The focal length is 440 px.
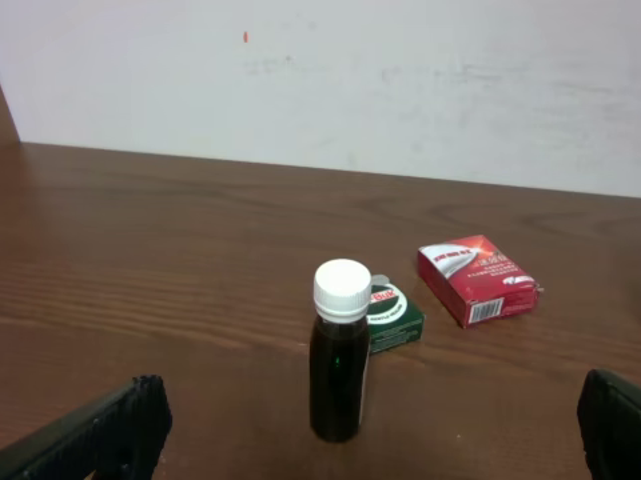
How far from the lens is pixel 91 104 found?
631 mm

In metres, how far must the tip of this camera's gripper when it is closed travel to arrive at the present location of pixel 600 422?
0.050

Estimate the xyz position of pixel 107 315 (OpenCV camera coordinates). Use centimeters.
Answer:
(-16.8, 6.0, 36.1)

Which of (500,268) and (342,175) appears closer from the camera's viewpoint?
(500,268)

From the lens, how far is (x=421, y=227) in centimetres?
48.6

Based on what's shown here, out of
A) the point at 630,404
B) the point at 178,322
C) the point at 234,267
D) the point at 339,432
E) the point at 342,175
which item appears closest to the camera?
the point at 630,404

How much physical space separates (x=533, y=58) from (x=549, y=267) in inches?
10.15

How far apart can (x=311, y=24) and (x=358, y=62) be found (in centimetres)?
7.0

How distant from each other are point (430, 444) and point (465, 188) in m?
0.394

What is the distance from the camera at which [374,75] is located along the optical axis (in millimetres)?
538

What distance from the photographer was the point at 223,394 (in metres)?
0.295

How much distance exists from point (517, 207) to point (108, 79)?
0.565m

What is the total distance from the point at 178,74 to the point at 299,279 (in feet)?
1.157

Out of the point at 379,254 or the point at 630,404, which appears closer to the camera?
the point at 630,404

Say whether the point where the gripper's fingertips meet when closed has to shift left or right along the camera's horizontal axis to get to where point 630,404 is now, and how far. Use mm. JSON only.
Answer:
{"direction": "right", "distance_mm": 47}

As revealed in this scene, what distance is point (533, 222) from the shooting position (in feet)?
1.644

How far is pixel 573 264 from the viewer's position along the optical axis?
424mm

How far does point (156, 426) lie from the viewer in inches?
3.74

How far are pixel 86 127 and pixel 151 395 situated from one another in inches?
26.01

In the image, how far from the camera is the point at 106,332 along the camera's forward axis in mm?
344

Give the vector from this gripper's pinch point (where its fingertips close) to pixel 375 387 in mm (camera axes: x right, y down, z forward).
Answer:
(30, 68, 203)

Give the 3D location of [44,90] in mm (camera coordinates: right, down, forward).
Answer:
(-377, -207, 631)

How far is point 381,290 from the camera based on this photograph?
1.119 feet

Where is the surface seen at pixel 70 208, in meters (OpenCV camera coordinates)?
(-0.278, -0.035, 0.511)

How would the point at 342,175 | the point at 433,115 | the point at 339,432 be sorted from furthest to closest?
the point at 342,175
the point at 433,115
the point at 339,432

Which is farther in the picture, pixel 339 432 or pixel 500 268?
pixel 500 268

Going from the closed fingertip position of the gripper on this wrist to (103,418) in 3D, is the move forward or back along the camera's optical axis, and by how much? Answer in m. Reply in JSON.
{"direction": "back", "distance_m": 0.017}
